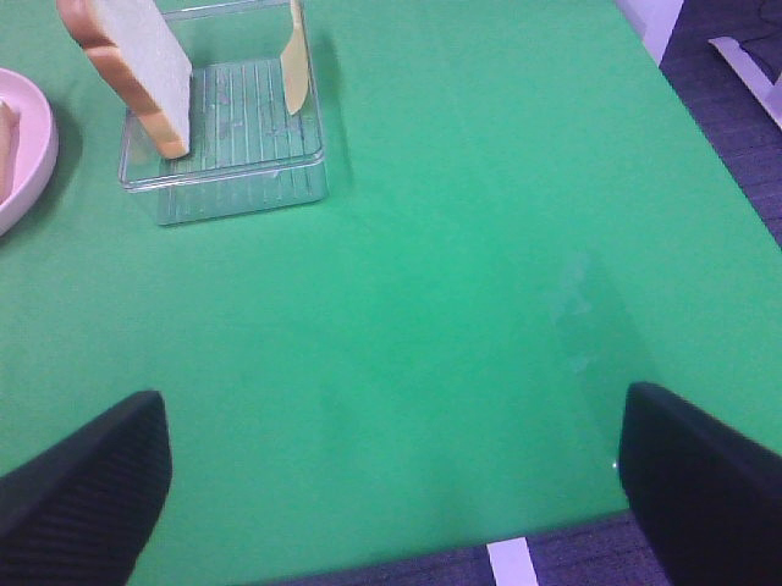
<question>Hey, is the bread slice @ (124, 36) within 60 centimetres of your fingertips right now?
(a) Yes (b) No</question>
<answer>a</answer>
